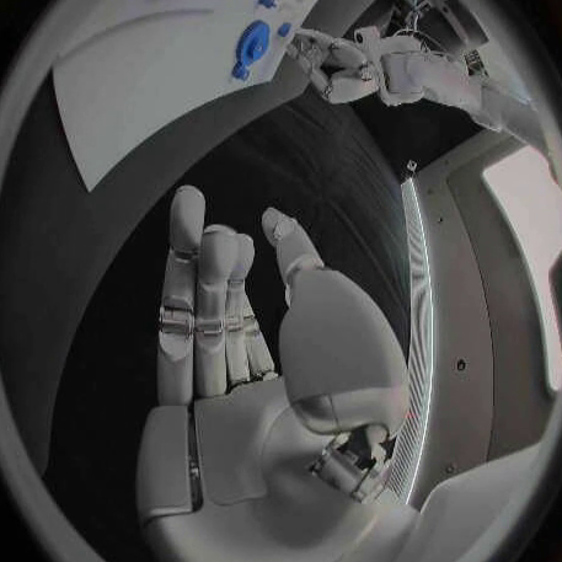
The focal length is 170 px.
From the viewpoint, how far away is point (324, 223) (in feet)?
3.054

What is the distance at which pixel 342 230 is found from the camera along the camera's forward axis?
1.028 metres

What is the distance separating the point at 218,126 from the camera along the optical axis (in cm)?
25.4

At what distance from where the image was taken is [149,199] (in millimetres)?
205

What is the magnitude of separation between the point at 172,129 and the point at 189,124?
3.6 centimetres

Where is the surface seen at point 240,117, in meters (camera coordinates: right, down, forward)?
(-0.091, -0.301, 0.304)

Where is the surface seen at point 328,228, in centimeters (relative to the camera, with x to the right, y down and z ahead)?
(28.5, -25.2, 94.7)

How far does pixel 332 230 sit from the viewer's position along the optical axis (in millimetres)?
964

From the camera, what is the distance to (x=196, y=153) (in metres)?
0.254

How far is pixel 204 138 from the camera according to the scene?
0.802ft

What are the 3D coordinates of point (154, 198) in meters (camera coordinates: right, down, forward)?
(-0.210, -0.111, 0.216)

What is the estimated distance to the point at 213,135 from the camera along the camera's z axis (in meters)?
0.265

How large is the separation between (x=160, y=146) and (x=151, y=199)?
82mm

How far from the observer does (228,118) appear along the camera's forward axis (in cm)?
26.5
